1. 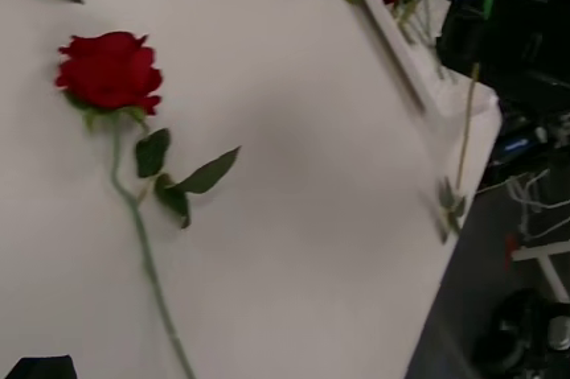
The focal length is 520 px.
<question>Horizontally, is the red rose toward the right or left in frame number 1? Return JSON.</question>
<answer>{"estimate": "left"}</answer>
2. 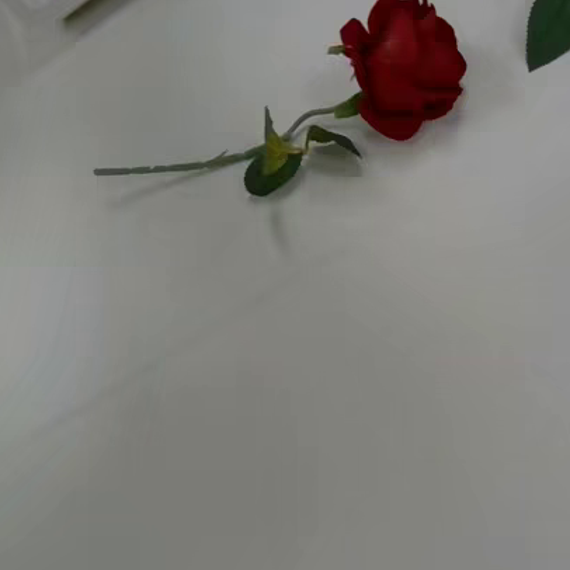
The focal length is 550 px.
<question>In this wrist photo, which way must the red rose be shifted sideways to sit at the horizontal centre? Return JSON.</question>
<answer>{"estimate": "left"}</answer>
